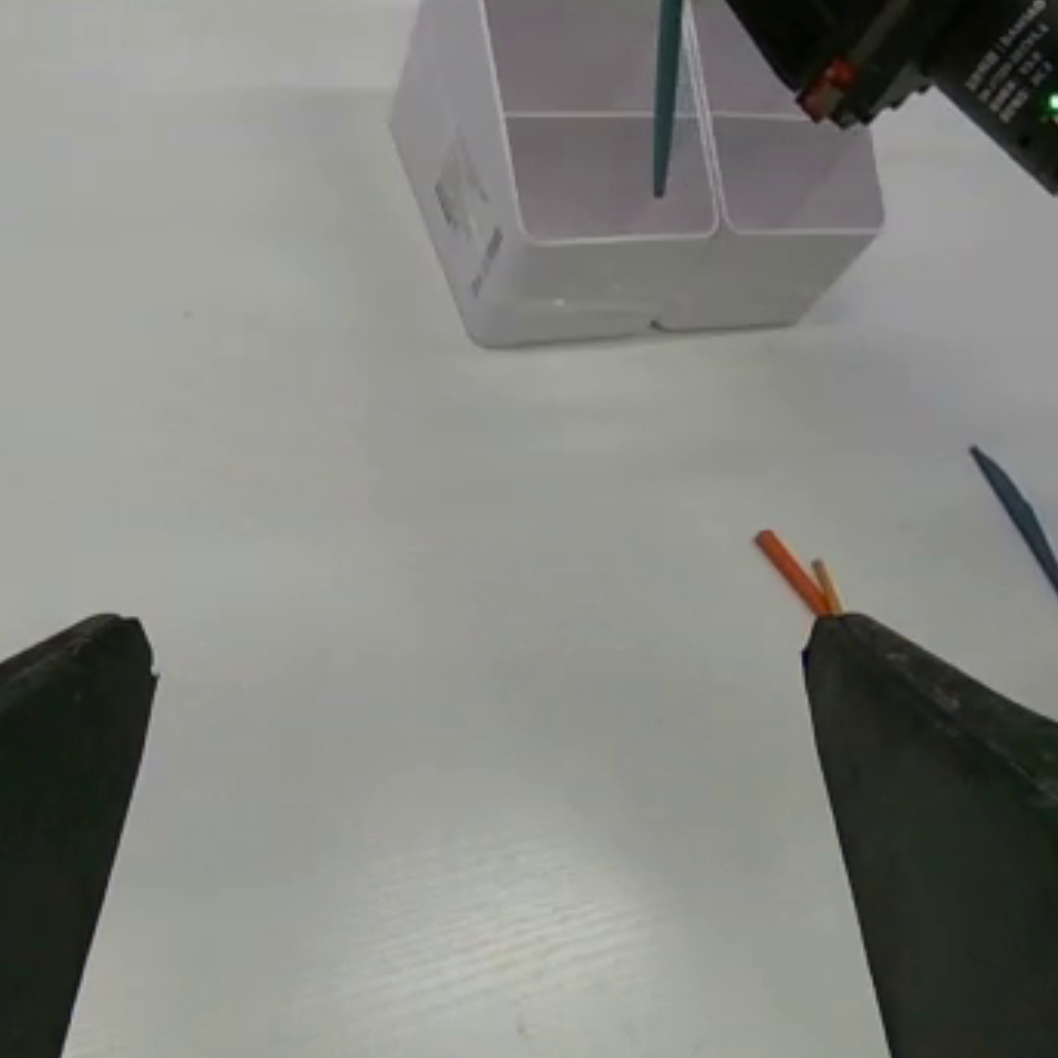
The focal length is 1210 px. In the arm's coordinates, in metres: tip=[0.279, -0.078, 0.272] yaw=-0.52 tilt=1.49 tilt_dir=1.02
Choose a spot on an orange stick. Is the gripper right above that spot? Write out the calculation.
Orange stick: at (800, 581)
Going straight down, the gripper lands at: (232, 1031)
Offset right in the picture: about 0.213 m
Offset up in the picture: about 0.188 m
Picture right, in the arm's axes = (cos(yaw), sin(yaw)) = (cos(-0.52), sin(-0.52)) = (0.868, -0.497)
Picture up, in the arm's axes = (-sin(yaw), cos(yaw)) = (0.497, 0.868)
Move = offset right * picture right + offset up * picture up = 0.213 * (0.868, -0.497) + 0.188 * (0.497, 0.868) = (0.278, 0.057) m
Target = tip + move = (0.279, -0.078) + (0.278, 0.057) = (0.557, -0.021) m
Length of the move = sqrt(0.278^2 + 0.057^2) = 0.284 m
Lined up (within 0.02 m)? 0.284 >= 0.02, so no
